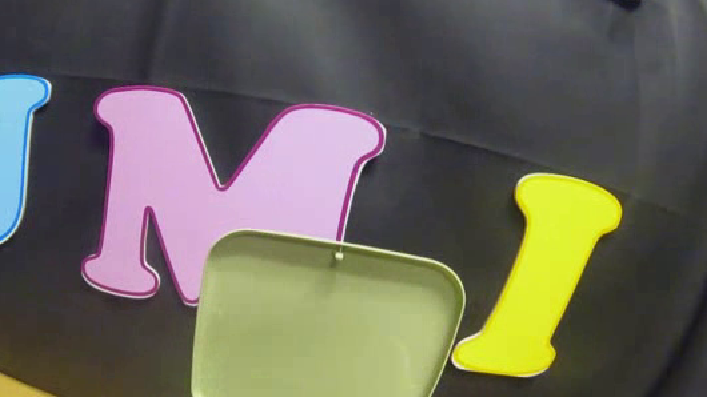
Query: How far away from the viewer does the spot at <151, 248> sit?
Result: about 468 millimetres
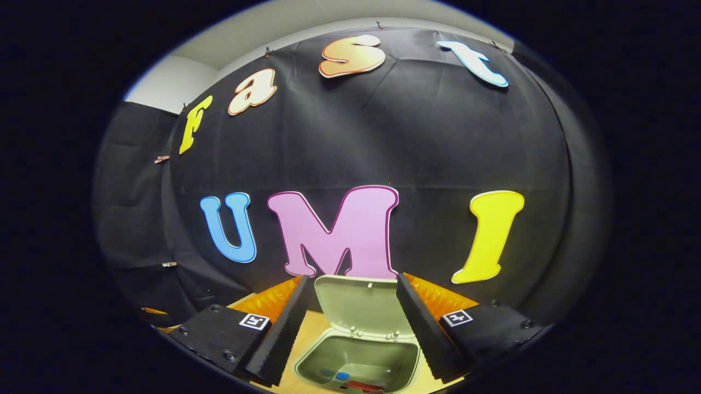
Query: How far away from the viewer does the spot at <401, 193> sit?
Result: about 360 millimetres
